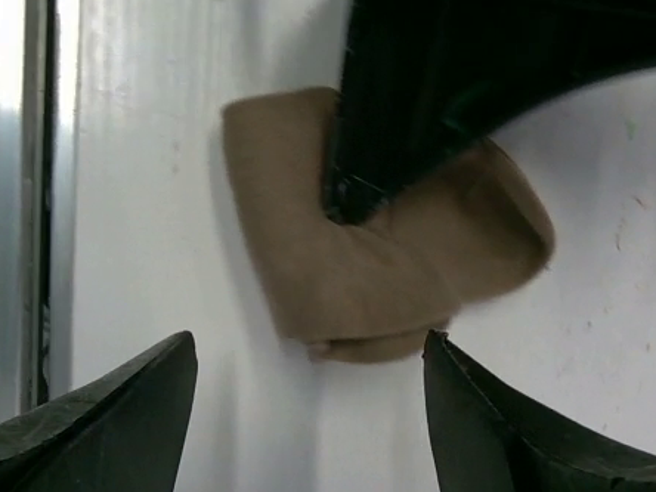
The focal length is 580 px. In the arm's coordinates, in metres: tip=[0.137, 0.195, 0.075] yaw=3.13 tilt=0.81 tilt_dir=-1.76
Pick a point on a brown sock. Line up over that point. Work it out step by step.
Brown sock: pixel (361, 293)
Where the gripper would land: (289, 322)
Offset right in the image ≈ 0.024 m
Offset up in the image ≈ 0.010 m
Image right, in the arm's axes = (cos(yaw), sin(yaw)) = (cos(3.13), sin(3.13)) = (-1.000, 0.012)
Image up, in the arm's axes = (-sin(yaw), cos(yaw)) = (-0.012, -1.000)
Move = offset right * image right + offset up * image up = 0.024 * (-1.000, 0.012) + 0.010 * (-0.012, -1.000) = (-0.024, -0.010) m
Target = tip + move = (0.137, 0.195) + (-0.024, -0.010) = (0.113, 0.185) m
Distance to move = sqrt((-0.024)^2 + (-0.010)^2) = 0.026 m
Lined up before moving (within 0.02 m)? 0.026 >= 0.02, so no
